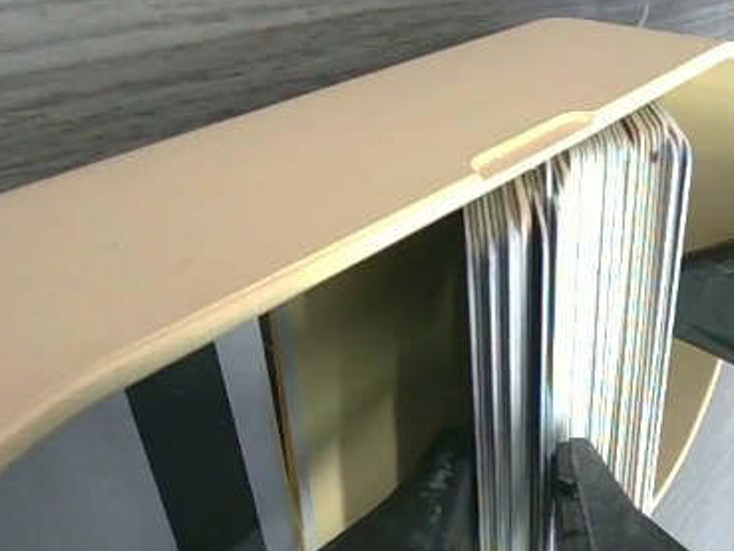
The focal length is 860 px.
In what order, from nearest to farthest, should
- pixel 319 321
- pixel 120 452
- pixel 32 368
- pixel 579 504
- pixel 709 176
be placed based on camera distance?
pixel 32 368, pixel 579 504, pixel 120 452, pixel 319 321, pixel 709 176

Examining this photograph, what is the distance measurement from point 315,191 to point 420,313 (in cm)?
7.3

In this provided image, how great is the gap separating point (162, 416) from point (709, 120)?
0.381 ft

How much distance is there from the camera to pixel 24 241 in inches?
3.28

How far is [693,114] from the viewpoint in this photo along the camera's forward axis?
166mm

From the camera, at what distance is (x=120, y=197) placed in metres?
0.092

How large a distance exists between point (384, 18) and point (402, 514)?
77mm

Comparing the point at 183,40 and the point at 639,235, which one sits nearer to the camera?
the point at 183,40

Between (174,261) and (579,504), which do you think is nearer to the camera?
(174,261)

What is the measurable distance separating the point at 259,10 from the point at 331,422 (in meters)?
0.071

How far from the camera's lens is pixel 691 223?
0.599 feet

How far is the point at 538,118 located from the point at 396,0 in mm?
42

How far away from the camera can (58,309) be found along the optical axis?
72 mm

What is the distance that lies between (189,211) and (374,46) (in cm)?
6.2

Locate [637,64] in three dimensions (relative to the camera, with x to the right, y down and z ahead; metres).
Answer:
(0.041, -0.032, 0.127)

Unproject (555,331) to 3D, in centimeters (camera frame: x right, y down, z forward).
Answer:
(2.9, 0.9, 13.1)

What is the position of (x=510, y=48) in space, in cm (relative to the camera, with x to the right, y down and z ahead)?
(2.3, -3.6, 13.9)

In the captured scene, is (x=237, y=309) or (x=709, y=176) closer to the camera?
(x=237, y=309)

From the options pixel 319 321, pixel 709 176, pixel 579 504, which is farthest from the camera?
pixel 709 176

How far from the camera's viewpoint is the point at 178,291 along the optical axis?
73mm

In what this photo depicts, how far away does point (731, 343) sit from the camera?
17.3 centimetres

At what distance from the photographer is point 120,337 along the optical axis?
0.222 ft

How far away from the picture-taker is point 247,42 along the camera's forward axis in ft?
0.394
